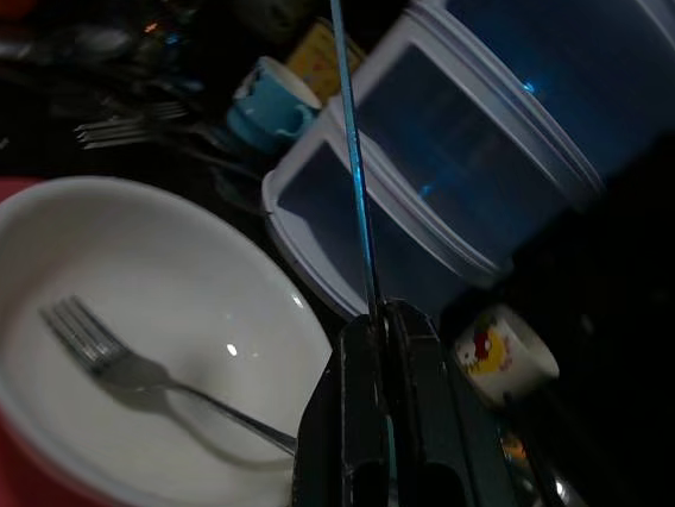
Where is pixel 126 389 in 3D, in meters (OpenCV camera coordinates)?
(-0.082, 0.053, 0.186)

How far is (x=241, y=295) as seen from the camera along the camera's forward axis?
0.237 metres

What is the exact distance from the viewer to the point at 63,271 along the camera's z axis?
188 mm

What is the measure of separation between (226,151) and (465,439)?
0.447 metres

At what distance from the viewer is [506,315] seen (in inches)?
19.29

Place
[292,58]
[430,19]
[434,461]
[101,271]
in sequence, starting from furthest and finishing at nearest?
1. [292,58]
2. [430,19]
3. [101,271]
4. [434,461]

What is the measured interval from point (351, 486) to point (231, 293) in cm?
18.1

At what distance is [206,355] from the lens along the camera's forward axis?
0.725 ft

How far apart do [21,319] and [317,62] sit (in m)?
0.476

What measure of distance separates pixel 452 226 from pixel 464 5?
7.37 inches

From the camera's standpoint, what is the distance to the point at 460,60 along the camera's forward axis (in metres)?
0.368

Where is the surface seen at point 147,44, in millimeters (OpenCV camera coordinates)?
(-190, -210, 475)

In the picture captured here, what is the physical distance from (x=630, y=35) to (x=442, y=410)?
37.9 centimetres

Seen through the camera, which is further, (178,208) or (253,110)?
(253,110)

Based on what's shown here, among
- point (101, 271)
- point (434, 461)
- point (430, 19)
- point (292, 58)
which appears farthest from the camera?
point (292, 58)

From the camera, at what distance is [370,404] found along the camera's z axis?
7.3cm

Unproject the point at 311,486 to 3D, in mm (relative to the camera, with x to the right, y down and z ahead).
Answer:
(-3, 31, 65)

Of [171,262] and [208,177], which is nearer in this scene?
[171,262]

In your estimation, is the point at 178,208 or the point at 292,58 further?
the point at 292,58

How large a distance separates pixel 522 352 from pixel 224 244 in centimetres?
32.5

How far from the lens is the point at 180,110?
1.508 ft

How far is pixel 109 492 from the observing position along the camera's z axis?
0.438 feet

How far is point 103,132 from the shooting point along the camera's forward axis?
1.160ft
